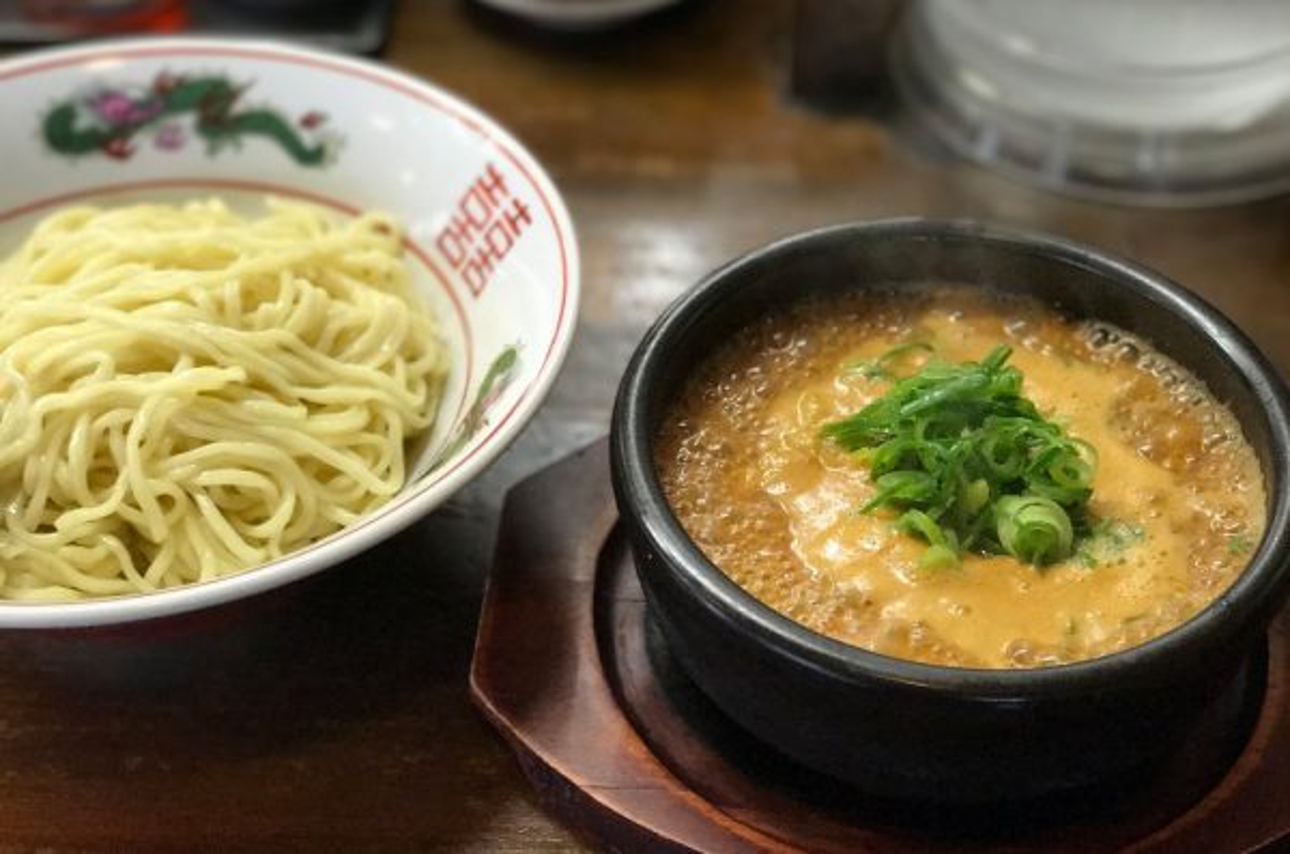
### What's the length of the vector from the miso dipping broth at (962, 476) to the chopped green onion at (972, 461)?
0.5 cm

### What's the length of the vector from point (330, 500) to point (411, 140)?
12.8 cm

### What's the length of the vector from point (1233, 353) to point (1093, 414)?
3.5 cm

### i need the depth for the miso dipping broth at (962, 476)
46.5 cm

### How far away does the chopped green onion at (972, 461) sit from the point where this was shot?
46.7 cm

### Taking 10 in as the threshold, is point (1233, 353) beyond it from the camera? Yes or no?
yes

